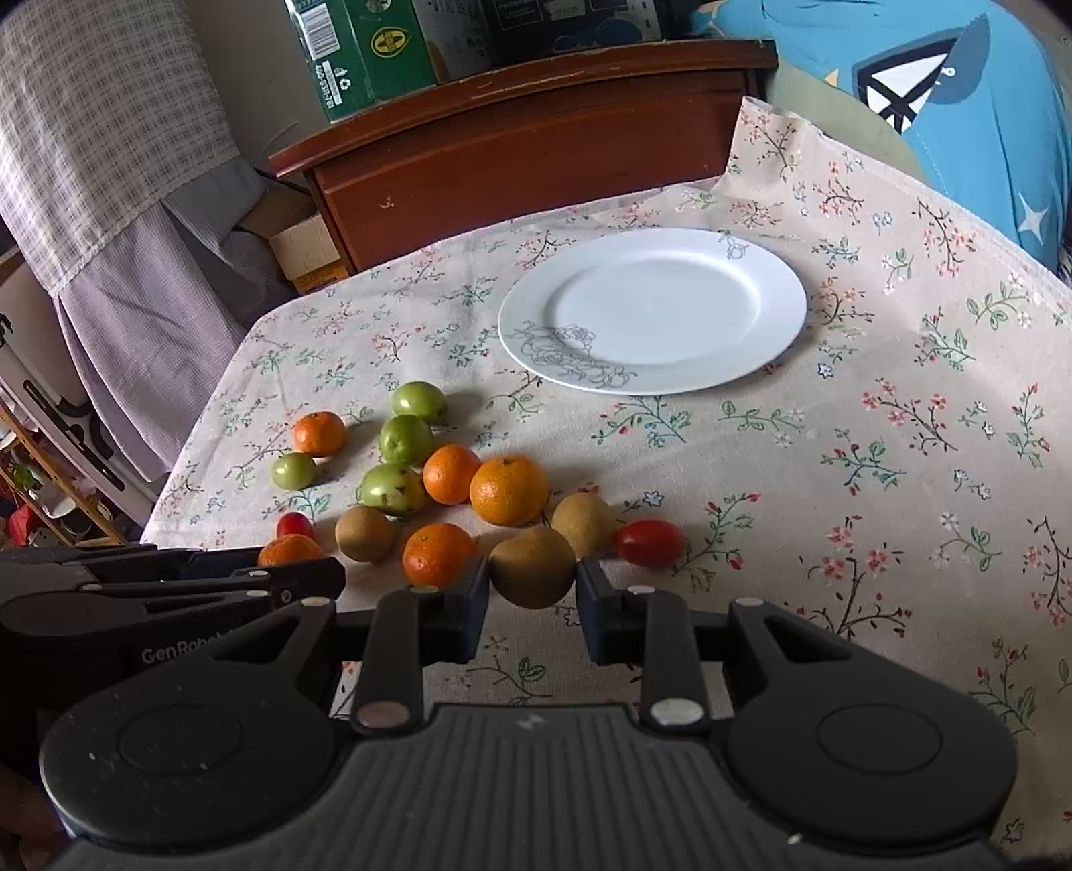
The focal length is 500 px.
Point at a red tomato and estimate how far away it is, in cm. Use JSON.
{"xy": [642, 543], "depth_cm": 18.8}
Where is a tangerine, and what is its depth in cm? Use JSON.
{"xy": [452, 467], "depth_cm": 23.2}
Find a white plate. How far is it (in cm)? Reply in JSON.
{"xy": [642, 313], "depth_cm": 31.7}
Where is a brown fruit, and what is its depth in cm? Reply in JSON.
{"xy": [534, 567], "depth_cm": 13.7}
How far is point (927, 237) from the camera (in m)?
0.218
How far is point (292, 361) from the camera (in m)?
0.412
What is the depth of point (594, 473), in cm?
23.9
